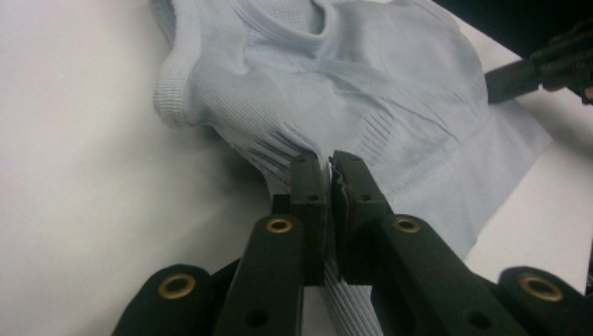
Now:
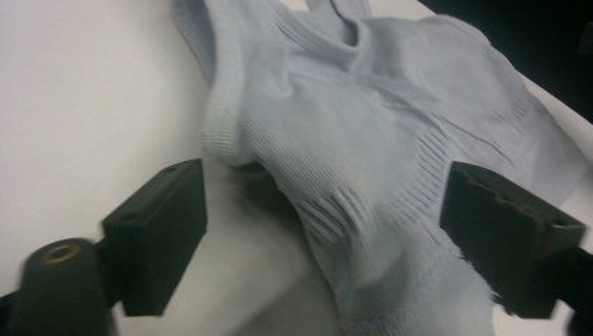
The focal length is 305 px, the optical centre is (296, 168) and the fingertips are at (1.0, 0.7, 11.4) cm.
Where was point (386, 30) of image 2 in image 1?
[352, 13]
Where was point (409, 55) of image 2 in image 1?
[371, 37]
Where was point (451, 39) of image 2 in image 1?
[417, 21]
